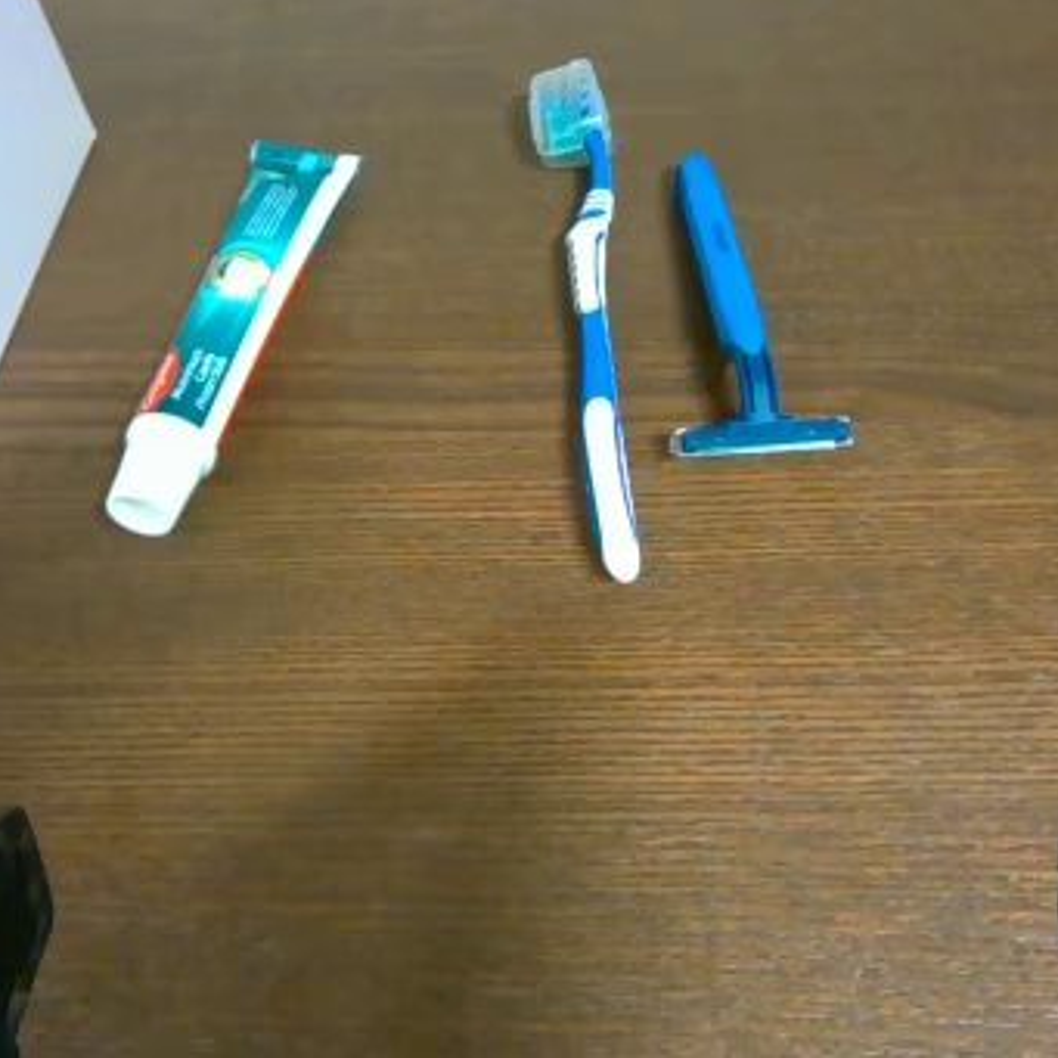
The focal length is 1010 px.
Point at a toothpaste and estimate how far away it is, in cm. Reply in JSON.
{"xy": [299, 178], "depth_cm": 31.0}
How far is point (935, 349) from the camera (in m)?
0.27
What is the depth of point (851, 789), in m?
0.20
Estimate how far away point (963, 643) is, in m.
0.22
